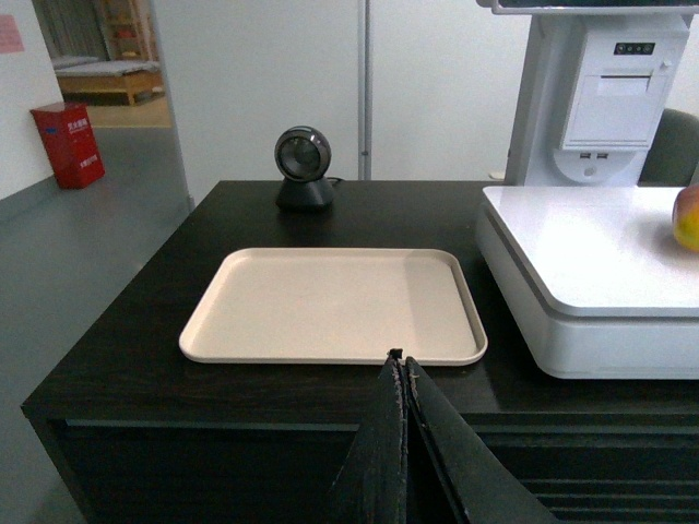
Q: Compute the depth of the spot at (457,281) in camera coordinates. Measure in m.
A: 0.54
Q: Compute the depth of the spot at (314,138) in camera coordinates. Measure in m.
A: 0.71
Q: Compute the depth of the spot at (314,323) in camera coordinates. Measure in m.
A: 0.47
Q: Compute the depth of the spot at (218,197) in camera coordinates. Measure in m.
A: 0.80
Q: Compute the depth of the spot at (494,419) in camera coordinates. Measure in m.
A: 0.37
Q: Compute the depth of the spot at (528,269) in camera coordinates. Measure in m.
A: 0.41
